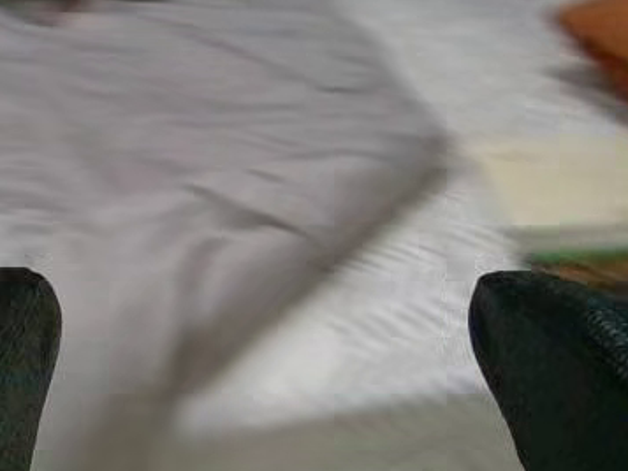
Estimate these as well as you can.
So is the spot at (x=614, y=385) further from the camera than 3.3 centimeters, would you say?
Yes
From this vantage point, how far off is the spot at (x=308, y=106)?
About 80.8 centimeters
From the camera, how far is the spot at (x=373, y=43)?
About 93.0 centimeters
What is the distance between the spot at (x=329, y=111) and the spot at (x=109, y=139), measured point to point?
About 24.5 centimeters
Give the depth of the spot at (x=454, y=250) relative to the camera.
About 57.0 centimeters
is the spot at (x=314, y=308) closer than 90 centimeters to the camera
Yes
